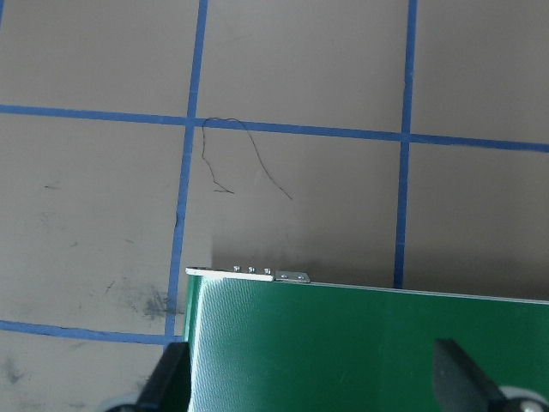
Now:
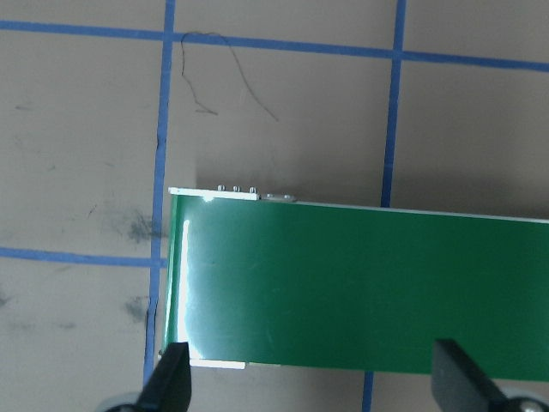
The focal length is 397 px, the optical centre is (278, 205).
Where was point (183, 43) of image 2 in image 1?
[204, 128]
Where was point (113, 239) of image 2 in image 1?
[128, 316]
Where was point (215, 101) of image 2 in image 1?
[232, 181]
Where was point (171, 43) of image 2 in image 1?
[192, 127]
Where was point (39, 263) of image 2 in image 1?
[54, 338]
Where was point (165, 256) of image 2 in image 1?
[179, 333]
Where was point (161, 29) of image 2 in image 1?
[184, 115]
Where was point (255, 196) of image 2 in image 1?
[269, 278]
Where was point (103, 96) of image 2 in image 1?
[127, 177]
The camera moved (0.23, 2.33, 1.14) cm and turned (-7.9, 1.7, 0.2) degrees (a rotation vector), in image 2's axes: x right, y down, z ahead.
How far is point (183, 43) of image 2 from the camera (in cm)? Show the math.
Match in image 1: (204, 128)
Lens distortion: small
Without the rotation = (204, 128) rotated by (7.9, -1.7, -0.2) degrees = (188, 69)
Shift in y = 69 - 43 = 26 px
Pixels from centre = 69 - 205 = -136 px
Depth = (focal length × move down - pixels from centre × move ahead) / shift = (397 × 2.33 - (-136) × 1.14) / 26 = (925.01 - (-155.04)) / 26 = 1080.05 / 26 = 41.5 cm
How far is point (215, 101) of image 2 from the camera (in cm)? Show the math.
Match in image 1: (232, 181)
Lens distortion: small
Without the rotation = (232, 181) rotated by (7.9, -1.7, -0.2) degrees = (219, 125)
Shift in y = 125 - 101 = 24 px
Pixels from centre = 125 - 205 = -80 px
Depth = (focal length × move down - pixels from centre × move ahead) / shift = (397 × 2.33 - (-80) × 1.14) / 24 = (925.01 - (-91.2)) / 24 = 1016.21 / 24 = 42.3 cm
